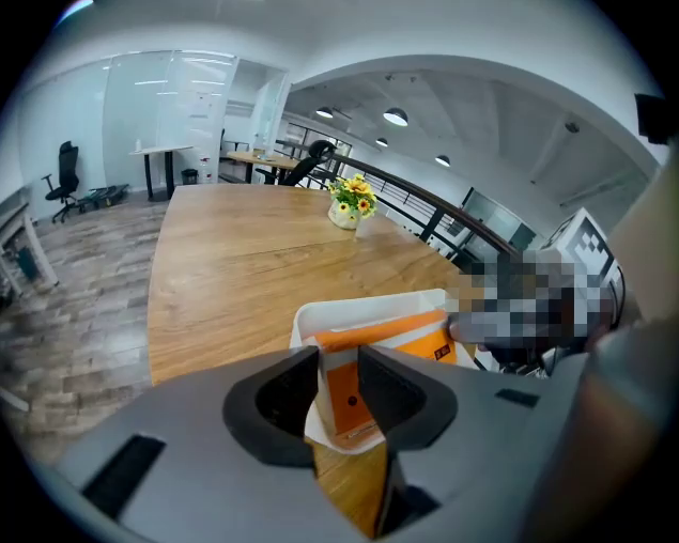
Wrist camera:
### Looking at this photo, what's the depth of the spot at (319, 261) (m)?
0.366 m

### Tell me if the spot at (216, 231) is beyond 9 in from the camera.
yes

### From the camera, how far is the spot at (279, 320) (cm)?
22.8 cm

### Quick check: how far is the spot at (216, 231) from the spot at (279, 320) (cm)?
28.4 cm

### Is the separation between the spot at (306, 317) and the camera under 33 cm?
yes

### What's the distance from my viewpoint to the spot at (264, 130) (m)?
2.566 m

